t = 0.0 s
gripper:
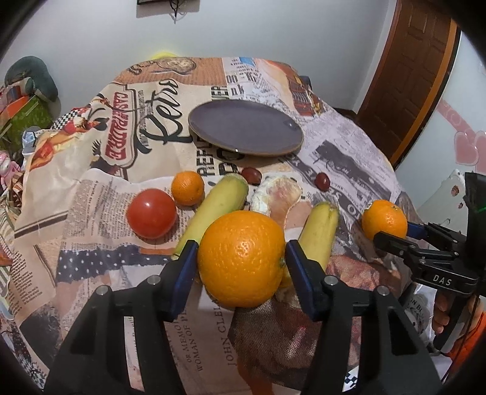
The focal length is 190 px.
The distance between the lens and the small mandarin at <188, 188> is eighteen centimetres.
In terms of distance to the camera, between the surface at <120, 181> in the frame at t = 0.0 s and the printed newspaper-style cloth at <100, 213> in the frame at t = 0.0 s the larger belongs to the surface at <120, 181> in the frame at t = 0.0 s.
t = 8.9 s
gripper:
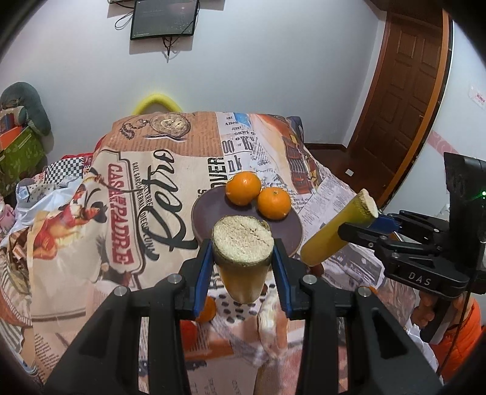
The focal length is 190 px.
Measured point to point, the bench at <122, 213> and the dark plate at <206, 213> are sixteen centimetres apart.
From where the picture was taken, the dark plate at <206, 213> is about thirty-two centimetres away.
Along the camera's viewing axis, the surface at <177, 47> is eighty-six centimetres out.
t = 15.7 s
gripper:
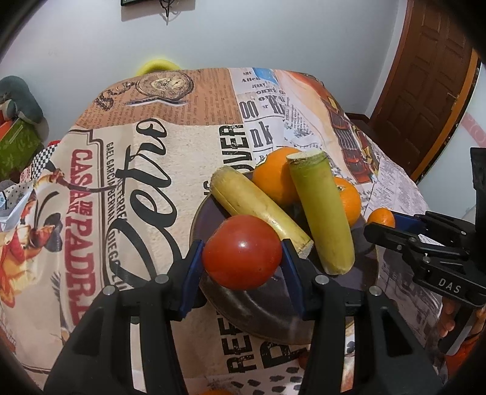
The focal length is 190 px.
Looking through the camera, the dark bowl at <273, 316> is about thirteen centimetres away.
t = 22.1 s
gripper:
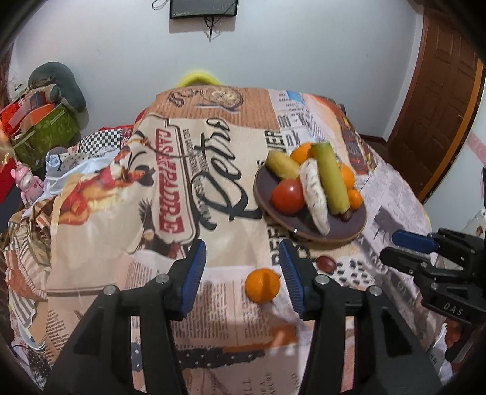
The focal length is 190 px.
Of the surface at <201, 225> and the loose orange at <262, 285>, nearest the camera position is the loose orange at <262, 285>.
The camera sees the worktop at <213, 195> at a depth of twenty-eight centimetres.
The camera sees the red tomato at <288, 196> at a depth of twenty-four centimetres.
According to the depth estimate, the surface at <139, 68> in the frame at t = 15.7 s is seventy-eight centimetres from the camera.
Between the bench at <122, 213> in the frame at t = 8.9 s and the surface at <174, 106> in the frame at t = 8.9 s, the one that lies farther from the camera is the surface at <174, 106> in the frame at t = 8.9 s.
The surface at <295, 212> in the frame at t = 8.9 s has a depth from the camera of thirty-six centimetres.
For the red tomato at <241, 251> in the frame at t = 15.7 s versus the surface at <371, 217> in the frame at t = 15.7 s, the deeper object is the surface at <371, 217> in the frame at t = 15.7 s.
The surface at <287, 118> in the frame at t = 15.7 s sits thirty-two centimetres from the camera.
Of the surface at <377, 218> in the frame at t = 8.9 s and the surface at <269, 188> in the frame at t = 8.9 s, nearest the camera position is the surface at <377, 218> in the frame at t = 8.9 s.
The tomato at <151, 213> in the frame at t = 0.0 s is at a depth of fifteen centimetres.
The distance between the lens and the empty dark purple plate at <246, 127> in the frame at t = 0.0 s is thirty-two centimetres.
